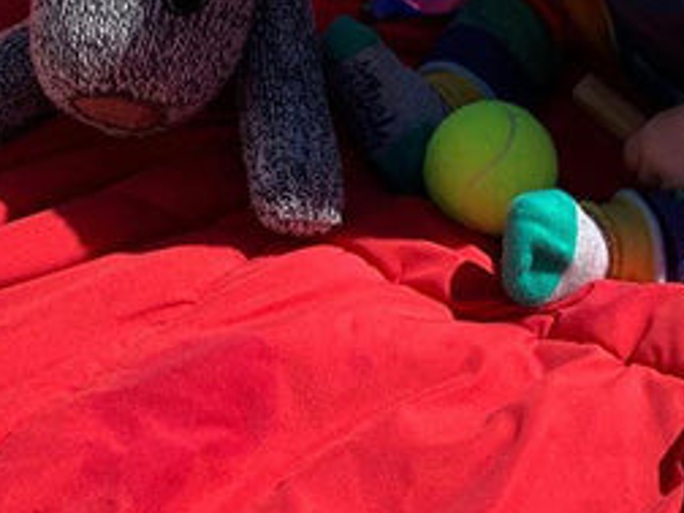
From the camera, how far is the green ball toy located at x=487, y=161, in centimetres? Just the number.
122.5
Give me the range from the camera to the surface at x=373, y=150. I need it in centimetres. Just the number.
126.5
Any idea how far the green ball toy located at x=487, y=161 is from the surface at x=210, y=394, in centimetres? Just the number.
22.3
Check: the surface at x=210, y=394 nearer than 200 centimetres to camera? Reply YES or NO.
YES.
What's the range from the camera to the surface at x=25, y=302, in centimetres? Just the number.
114.1
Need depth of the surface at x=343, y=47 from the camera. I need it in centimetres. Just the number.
128.9
